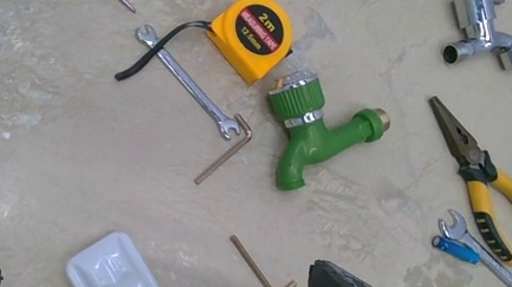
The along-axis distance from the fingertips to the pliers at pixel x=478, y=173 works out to 214 mm.
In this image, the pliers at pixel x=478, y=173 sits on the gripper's right.
